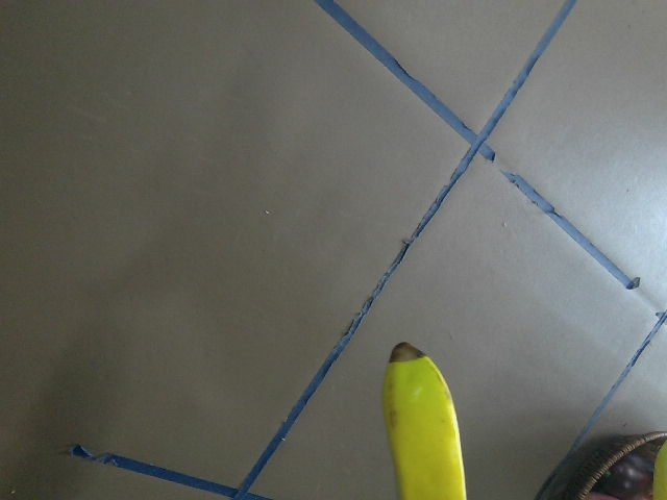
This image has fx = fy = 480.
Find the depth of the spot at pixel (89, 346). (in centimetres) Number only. 36.5
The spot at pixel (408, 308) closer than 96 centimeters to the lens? yes
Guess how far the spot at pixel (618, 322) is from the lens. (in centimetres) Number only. 59.3
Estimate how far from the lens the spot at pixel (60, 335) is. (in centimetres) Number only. 35.5
